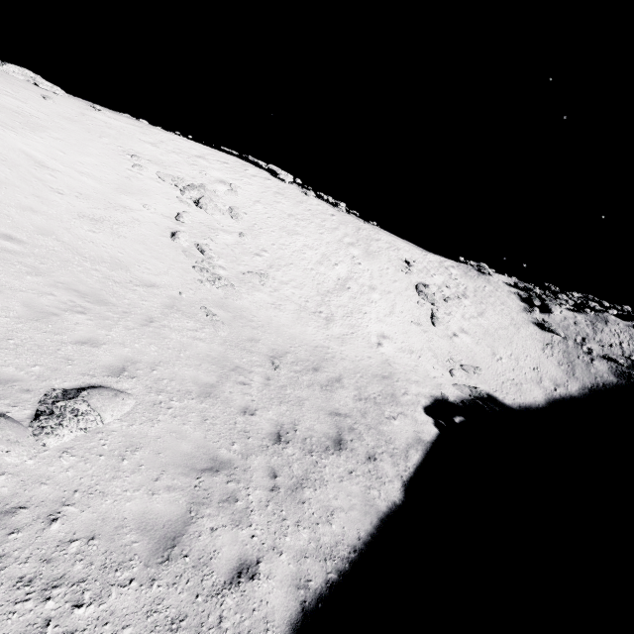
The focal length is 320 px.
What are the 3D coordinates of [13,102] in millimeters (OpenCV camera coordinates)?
(-14644, -10344, 15289)

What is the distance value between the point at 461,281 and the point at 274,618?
110 feet

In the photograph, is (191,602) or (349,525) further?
(349,525)

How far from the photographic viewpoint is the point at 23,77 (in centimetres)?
1909

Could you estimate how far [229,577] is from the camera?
176 inches

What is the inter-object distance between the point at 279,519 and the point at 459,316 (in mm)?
25752

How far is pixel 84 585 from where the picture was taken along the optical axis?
3557 mm

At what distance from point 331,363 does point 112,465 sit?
10.4m

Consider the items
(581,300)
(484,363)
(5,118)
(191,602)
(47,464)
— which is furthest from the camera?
(581,300)

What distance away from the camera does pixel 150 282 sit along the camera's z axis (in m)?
11.6

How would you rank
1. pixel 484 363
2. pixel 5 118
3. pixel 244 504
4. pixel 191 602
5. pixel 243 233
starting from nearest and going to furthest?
pixel 191 602
pixel 244 504
pixel 5 118
pixel 243 233
pixel 484 363

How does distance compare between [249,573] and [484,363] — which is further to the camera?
[484,363]

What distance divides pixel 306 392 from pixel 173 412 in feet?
17.6

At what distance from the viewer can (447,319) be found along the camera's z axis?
2680cm

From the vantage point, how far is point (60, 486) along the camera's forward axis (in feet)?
14.3

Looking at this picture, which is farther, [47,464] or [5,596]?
[47,464]

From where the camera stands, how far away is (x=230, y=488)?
5.97m

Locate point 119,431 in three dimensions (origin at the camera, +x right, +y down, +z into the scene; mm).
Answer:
(-3590, 2078, 5758)

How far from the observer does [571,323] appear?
3088cm

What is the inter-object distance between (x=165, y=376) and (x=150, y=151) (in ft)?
64.0

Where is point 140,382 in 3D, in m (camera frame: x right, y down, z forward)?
(-4.06, 1.51, 7.28)

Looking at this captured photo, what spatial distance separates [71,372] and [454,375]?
19.6 m

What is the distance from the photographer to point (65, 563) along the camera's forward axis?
3654 millimetres
